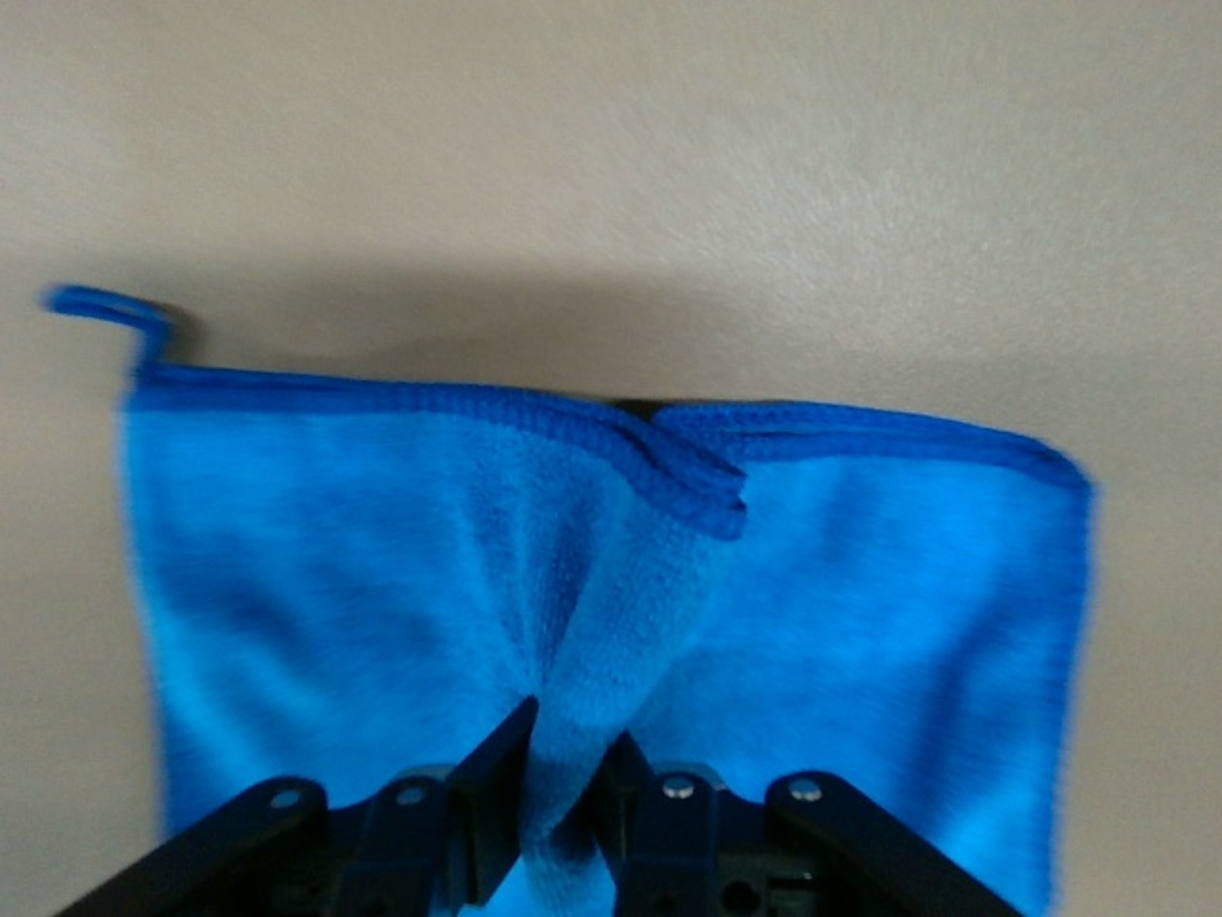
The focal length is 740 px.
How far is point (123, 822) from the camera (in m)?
0.19
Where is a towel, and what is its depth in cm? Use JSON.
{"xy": [774, 591], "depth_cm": 16.0}
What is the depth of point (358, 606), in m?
0.16
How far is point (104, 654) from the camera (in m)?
0.18
